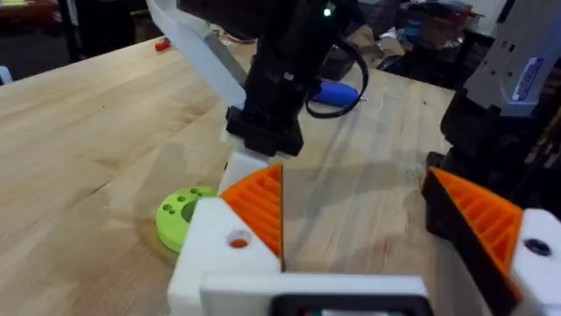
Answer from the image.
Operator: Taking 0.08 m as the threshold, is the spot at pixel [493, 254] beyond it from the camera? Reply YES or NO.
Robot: YES
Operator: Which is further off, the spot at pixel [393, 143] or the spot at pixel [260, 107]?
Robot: the spot at pixel [393, 143]
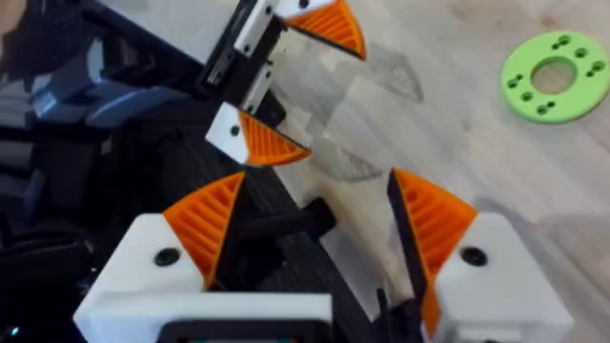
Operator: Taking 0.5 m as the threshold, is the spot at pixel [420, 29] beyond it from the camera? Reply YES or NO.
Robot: NO
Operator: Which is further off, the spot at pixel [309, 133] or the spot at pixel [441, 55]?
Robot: the spot at pixel [309, 133]
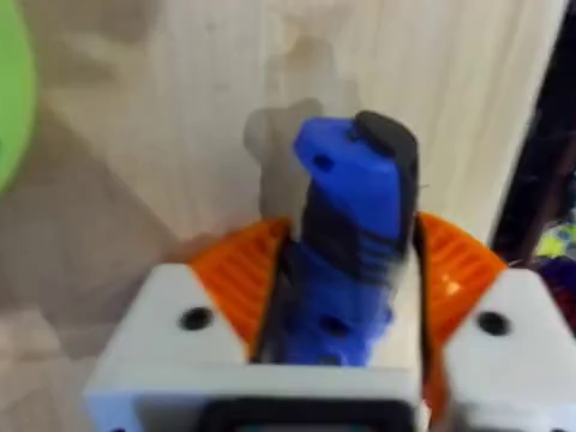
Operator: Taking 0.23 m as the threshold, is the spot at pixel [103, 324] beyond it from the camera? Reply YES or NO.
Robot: NO
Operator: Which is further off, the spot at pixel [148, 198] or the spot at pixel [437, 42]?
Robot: the spot at pixel [437, 42]
